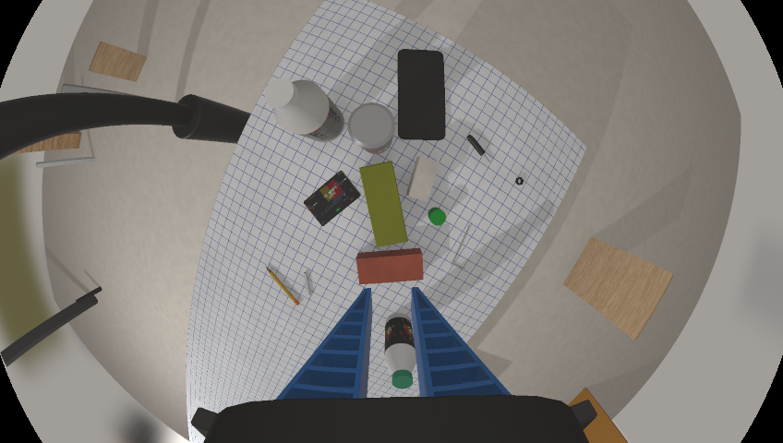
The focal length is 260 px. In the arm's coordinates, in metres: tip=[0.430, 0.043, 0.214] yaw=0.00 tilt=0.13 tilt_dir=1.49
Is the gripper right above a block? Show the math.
Block: pixel (383, 203)
Where the gripper would land: (388, 204)
Error right in the picture: about -0.006 m
Error up in the picture: about 0.001 m
Picture right, in the arm's axes = (cos(yaw), sin(yaw)) = (cos(0.00), sin(0.00)) = (1.000, 0.000)
Picture up, in the arm's axes = (-sin(yaw), cos(yaw)) = (0.000, 1.000)
Move = error right * picture right + error up * picture up = -0.006 * (1.000, 0.000) + 0.001 * (0.000, 1.000) = (-0.006, 0.001) m
Goal = tip + move = (0.430, 0.043) + (-0.006, 0.001) = (0.424, 0.044) m
Length of the move = sqrt((-0.006)^2 + 0.001^2) = 0.006 m
Lined up (within 0.02 m)? 0.006 < 0.02, so yes
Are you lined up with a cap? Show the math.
Cap: pixel (437, 216)
Where the gripper would land: (388, 204)
Error right in the picture: about 0.077 m
Error up in the picture: about -0.024 m
Picture right, in the arm's axes = (cos(yaw), sin(yaw)) = (cos(0.00), sin(0.00)) = (1.000, 0.000)
Picture up, in the arm's axes = (-sin(yaw), cos(yaw)) = (0.000, 1.000)
Move = error right * picture right + error up * picture up = 0.077 * (1.000, 0.000) + (-0.024) * (0.000, 1.000) = (0.077, -0.024) m
Goal = tip + move = (0.430, 0.043) + (0.077, -0.024) = (0.507, 0.019) m
Length of the move = sqrt(0.077^2 + (-0.024)^2) = 0.081 m
Lined up (within 0.02 m)? 0.081 >= 0.02, so no
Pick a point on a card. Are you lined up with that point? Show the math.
Card: pixel (331, 197)
Where the gripper would land: (388, 204)
Error right in the picture: about -0.092 m
Error up in the picture: about 0.005 m
Picture right, in the arm's axes = (cos(yaw), sin(yaw)) = (cos(0.00), sin(0.00)) = (1.000, 0.000)
Picture up, in the arm's axes = (-sin(yaw), cos(yaw)) = (0.000, 1.000)
Move = error right * picture right + error up * picture up = -0.092 * (1.000, 0.000) + 0.005 * (0.000, 1.000) = (-0.092, 0.005) m
Goal = tip + move = (0.430, 0.043) + (-0.092, 0.005) = (0.338, 0.048) m
Length of the move = sqrt((-0.092)^2 + 0.005^2) = 0.092 m
Lined up (within 0.02 m)? 0.092 >= 0.02, so no
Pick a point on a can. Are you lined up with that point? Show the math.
Can: pixel (372, 127)
Where the gripper would land: (388, 204)
Error right in the picture: about -0.015 m
Error up in the picture: about 0.098 m
Picture right, in the arm's axes = (cos(yaw), sin(yaw)) = (cos(0.00), sin(0.00)) = (1.000, 0.000)
Picture up, in the arm's axes = (-sin(yaw), cos(yaw)) = (0.000, 1.000)
Move = error right * picture right + error up * picture up = -0.015 * (1.000, 0.000) + 0.098 * (0.000, 1.000) = (-0.015, 0.098) m
Goal = tip + move = (0.430, 0.043) + (-0.015, 0.098) = (0.415, 0.141) m
Length of the move = sqrt((-0.015)^2 + 0.098^2) = 0.099 m
Lined up (within 0.02 m)? 0.099 >= 0.02, so no
